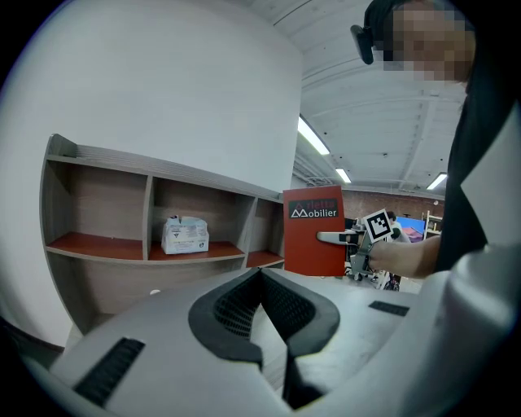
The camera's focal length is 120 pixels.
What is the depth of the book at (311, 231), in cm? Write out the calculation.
Real size ≈ 16.1 cm
Edges: (283, 231), (343, 231)
Size in pixels = 343 − 283 = 60 px
Distance from the camera = focal length × real size / size in pixels = 120 × 16.1 / 60 = 32.2 cm
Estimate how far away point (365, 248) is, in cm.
23.6
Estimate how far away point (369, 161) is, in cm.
259.5
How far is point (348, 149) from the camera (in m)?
2.455
